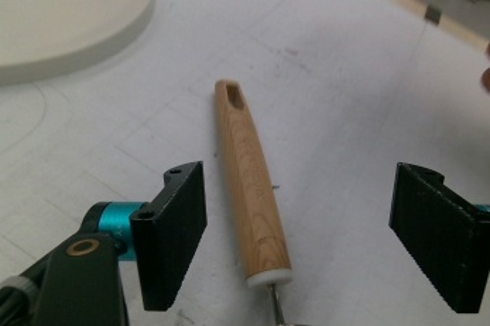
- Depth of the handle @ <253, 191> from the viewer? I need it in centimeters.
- Approximately 14.1 cm.
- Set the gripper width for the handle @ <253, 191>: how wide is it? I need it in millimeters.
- Probably around 20 mm.
